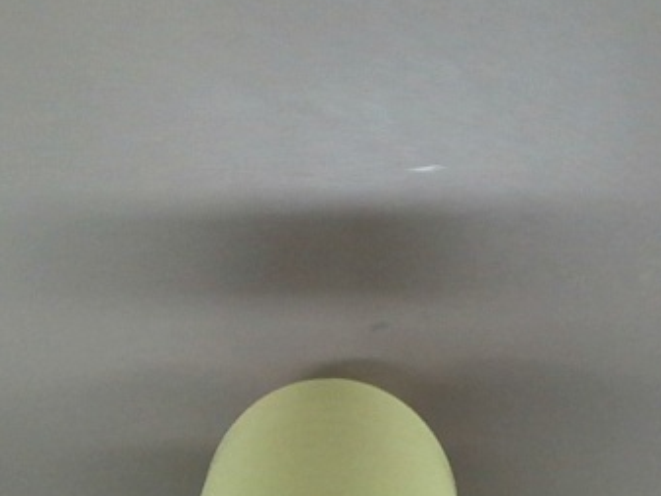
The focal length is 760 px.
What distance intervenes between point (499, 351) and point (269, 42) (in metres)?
0.124

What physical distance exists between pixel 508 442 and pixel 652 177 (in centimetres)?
9.9

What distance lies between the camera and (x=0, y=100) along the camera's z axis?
253 mm

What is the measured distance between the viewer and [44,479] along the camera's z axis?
26.0cm

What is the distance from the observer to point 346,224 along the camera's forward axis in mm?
248

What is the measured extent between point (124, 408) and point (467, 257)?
0.125m

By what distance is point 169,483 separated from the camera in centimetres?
25.7

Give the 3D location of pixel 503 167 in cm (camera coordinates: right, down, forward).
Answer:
(5.6, -2.6, 24.4)

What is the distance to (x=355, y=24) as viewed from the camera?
0.801 ft

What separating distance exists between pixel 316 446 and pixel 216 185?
4.51 inches

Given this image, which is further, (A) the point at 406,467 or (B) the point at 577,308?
(B) the point at 577,308

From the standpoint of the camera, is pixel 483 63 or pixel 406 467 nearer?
pixel 406 467

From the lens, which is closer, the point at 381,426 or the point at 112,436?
the point at 381,426

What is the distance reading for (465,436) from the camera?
0.250m

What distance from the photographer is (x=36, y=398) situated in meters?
0.258

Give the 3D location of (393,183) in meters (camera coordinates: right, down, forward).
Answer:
(0.021, -0.020, 0.246)

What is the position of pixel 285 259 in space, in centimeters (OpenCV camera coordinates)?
(-1.4, 0.4, 25.0)

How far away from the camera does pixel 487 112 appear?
0.797ft

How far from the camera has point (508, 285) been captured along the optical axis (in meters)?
0.246

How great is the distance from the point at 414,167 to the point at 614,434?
4.40 inches
